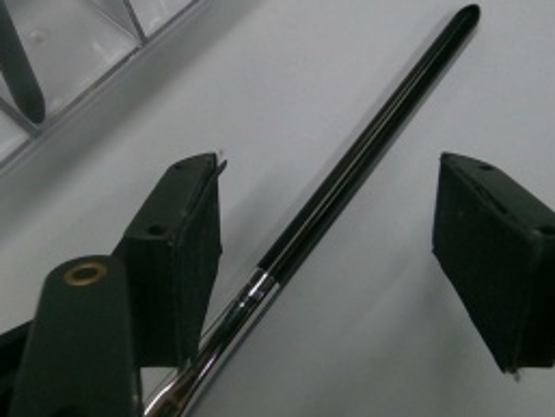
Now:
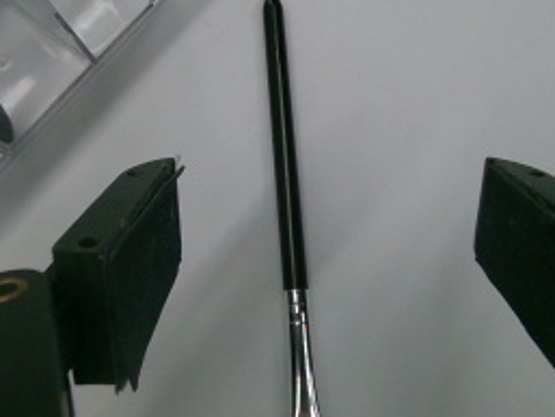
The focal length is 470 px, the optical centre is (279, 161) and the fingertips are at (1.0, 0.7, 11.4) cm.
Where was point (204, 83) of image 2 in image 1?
[266, 72]
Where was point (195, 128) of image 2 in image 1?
[253, 121]
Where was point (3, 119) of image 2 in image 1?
[37, 97]
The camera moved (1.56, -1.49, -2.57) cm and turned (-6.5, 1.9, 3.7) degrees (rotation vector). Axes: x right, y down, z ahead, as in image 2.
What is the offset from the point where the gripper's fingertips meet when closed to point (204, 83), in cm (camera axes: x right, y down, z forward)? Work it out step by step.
In image 1: (266, 72)
Lens distortion: small
Without the rotation = (266, 72) rotated by (6.5, -1.9, -3.7) degrees = (242, 17)
Parallax in y = 17 - 83 = -66 px
Pixels from centre = 17 - 161 = -144 px
Depth = (focal length × move down - pixels from centre × move ahead) / parallax = (470 × (-1.49) - (-144) × (-2.57)) / (-66) = (-700.3 - 370.08) / (-66) = -1070.38 / (-66) = 16.2 cm
Right of the camera = (x - centre x) × depth / focal length = (204 - 279) × 16.2 / 470 = -2.6 cm
Down from the camera = (y - centre y) × depth / focal length = (83 - 161) × 16.2 / 470 = -2.7 cm
From the fingertips = (right, down, depth) - fingertips = (-2.6, -2.7, 16.2) - (1.0, 0.7, 11.4) = (-3.6, -3.4, 4.8) cm
Between the fingers? no
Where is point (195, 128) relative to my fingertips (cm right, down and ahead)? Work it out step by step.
In image 1: (253, 121)
Lens distortion: small
Without the rotation = (253, 121) rotated by (6.5, -1.9, -3.7) degrees = (232, 69)
Parallax in y = 69 - 128 = -59 px
Pixels from centre = 69 - 161 = -92 px
Depth = (focal length × move down - pixels from centre × move ahead) / parallax = (470 × (-1.49) - (-92) × (-2.57)) / (-59) = (-700.3 - 236.44) / (-59) = -936.74 / (-59) = 15.9 cm
Right of the camera = (x - centre x) × depth / focal length = (195 - 279) × 15.9 / 470 = -2.8 cm
Down from the camera = (y - centre y) × depth / focal length = (128 - 161) × 15.9 / 470 = -1.1 cm
From the fingertips = (right, down, depth) - fingertips = (-2.8, -1.1, 15.9) - (1.0, 0.7, 11.4) = (-3.8, -1.8, 4.5) cm
Between the fingers? no
